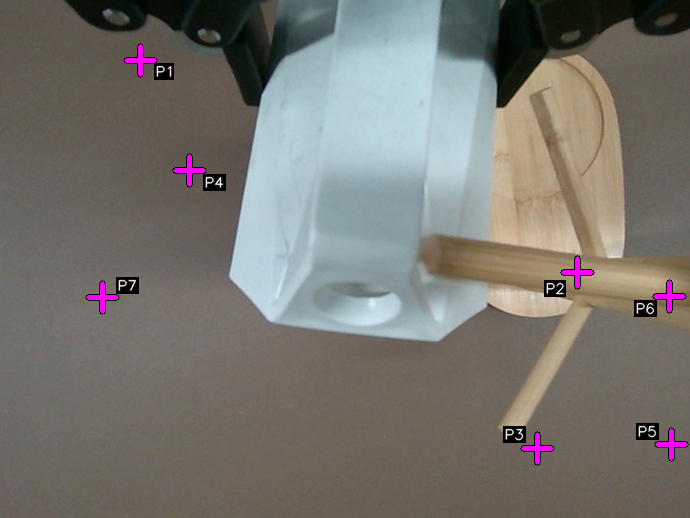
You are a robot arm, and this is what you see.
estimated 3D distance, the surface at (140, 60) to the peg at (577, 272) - 18.0in
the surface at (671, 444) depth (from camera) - 13.7in
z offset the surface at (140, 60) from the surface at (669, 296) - 12.9in
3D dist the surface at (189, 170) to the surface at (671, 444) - 18.0in
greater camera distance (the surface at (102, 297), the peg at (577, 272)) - the surface at (102, 297)
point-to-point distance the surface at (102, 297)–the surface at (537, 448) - 16.0in
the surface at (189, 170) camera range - 16.8in
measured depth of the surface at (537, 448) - 14.4in
